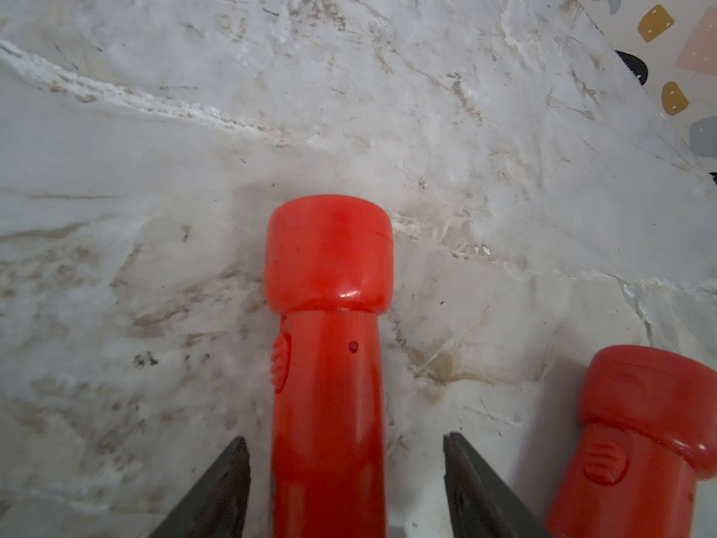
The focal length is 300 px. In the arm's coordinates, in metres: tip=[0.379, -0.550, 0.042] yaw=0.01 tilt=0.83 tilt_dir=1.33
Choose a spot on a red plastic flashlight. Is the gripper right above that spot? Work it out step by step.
Red plastic flashlight: pixel (327, 372)
Spot straight below the gripper: (346, 450)
Gap right in the picture ≈ -0.009 m
Gap up in the picture ≈ 0.021 m
Picture right, in the arm's axes = (cos(yaw), sin(yaw)) = (cos(0.01), sin(0.01)) = (1.000, 0.010)
Picture up, in the arm's axes = (-sin(yaw), cos(yaw)) = (-0.010, 1.000)
Move = gap right · picture right + gap up · picture up = -0.009 · (1.000, 0.010) + 0.021 · (-0.010, 1.000) = (-0.009, 0.021) m
Goal = tip + move = (0.379, -0.550) + (-0.009, 0.021) = (0.370, -0.529) m
Length of the move = √((-0.009)² + 0.021²) = 0.023 m
Lined up (within 0.02 m)? 0.023 ≥ 0.02, so no
